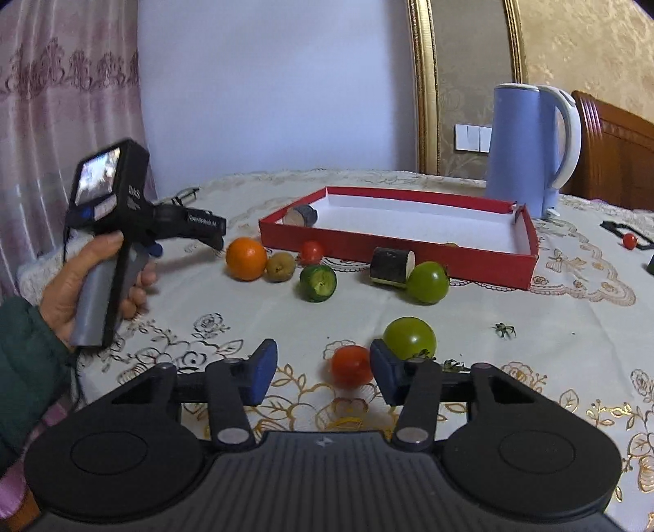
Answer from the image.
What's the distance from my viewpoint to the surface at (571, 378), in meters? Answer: I'd estimate 0.147 meters.
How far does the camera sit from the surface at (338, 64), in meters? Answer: Maybe 0.942 meters.
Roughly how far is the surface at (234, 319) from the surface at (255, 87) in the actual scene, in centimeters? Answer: 112.3 centimeters or so.
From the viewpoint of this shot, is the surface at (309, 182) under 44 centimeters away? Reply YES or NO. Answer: NO
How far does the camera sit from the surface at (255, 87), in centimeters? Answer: 103.9 centimeters.
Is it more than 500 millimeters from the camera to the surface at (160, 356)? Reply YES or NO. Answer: NO
